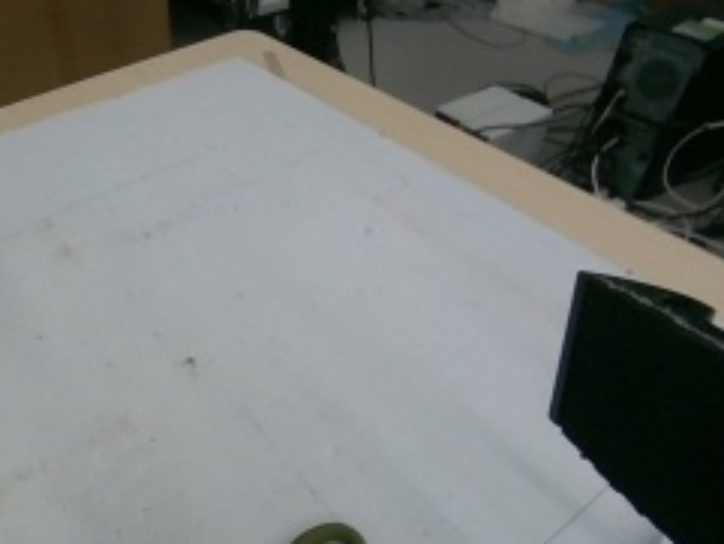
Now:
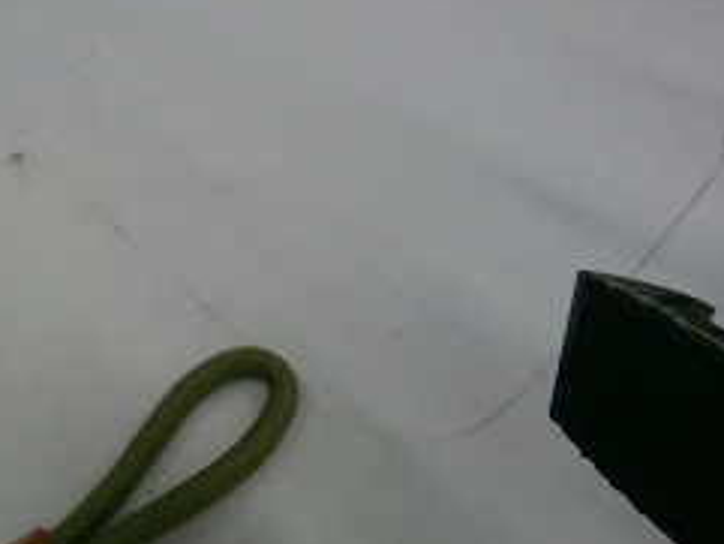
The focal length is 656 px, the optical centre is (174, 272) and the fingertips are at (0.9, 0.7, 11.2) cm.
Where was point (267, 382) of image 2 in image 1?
out of view
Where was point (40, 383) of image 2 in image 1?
[208, 519]
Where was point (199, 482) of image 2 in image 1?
out of view
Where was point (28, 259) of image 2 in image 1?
[199, 436]
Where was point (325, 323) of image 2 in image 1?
[385, 517]
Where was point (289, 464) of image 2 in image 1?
out of view
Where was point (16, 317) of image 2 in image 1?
[192, 473]
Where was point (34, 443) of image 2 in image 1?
out of view
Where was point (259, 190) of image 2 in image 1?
[349, 421]
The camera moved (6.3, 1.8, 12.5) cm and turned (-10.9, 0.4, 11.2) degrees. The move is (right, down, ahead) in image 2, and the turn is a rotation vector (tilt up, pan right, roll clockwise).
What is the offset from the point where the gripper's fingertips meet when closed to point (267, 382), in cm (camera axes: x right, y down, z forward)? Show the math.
Match in image 1: out of view, so can't triangulate
Depth: about 15.5 cm
Right of the camera = (x - centre x) * depth / focal length = (267 - 174) * 15.5 / 656 = 2.2 cm
Down from the camera = (y - centre y) * depth / focal length = (382 - 272) * 15.5 / 656 = 2.6 cm
From the fingertips = (right, down, depth) - fingertips = (2.2, 2.6, 15.5) - (0.9, 0.7, 11.2) = (1.3, 1.9, 4.3) cm
Would closing now pinch that exact spot? no
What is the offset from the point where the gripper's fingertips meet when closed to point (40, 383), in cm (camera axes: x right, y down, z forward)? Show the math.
Match in image 1: (208, 519)
Lens distortion: small
With the camera's turn undone = (208, 519) rotated by (10.9, -0.4, -11.2) degrees = (235, 375)
Parallax in x = 235 - 40 = 195 px
Pixels from centre = 235 - 174 = 61 px
Depth = (focal length * move right - pixels from centre * move ahead) / parallax = (656 * 6.3 - 61 * 12.5) / 195 = (4132.8 - 762.5) / 195 = 3370.3 / 195 = 17.3 cm
Right of the camera = (x - centre x) * depth / focal length = (40 - 174) * 17.3 / 656 = -3.5 cm
Down from the camera = (y - centre y) * depth / focal length = (383 - 272) * 17.3 / 656 = 2.9 cm
From the fingertips = (right, down, depth) - fingertips = (-3.5, 2.9, 17.3) - (0.9, 0.7, 11.2) = (-4.4, 2.2, 6.1) cm
Would closing now pinch that exact spot? no
